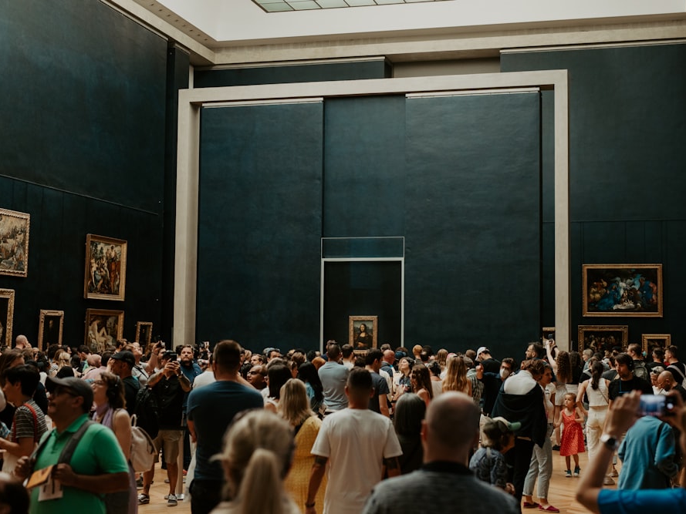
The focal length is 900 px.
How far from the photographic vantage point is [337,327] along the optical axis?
27.8 metres

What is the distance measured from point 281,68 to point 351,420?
2606cm

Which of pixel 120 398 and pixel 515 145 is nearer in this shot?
pixel 120 398

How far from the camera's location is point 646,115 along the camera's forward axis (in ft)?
92.5

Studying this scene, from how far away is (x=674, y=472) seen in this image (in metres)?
5.82

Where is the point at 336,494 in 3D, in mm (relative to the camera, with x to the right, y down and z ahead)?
(-48, 1636, 6205)

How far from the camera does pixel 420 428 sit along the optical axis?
689 centimetres

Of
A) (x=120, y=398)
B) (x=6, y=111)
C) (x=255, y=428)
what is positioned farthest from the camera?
(x=6, y=111)

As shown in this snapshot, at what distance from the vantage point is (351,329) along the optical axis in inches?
1085

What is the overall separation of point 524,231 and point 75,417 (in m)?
22.7

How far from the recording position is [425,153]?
2752 centimetres

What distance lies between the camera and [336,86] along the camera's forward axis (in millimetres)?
28508

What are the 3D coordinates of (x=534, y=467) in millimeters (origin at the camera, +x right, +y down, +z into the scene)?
(2388, 2628, 11202)

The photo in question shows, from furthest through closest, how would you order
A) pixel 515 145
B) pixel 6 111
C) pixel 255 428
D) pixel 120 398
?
1. pixel 515 145
2. pixel 6 111
3. pixel 120 398
4. pixel 255 428

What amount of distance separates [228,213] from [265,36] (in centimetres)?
652

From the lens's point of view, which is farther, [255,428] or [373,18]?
[373,18]

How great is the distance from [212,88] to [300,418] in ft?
77.8

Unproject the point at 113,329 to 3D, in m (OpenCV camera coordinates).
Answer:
(-6.60, 2.09, 26.09)

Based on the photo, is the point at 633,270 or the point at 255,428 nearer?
the point at 255,428

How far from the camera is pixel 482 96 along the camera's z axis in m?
27.2

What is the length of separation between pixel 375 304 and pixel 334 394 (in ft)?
54.2

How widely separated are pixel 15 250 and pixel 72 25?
677 cm

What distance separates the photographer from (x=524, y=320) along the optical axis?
1028 inches
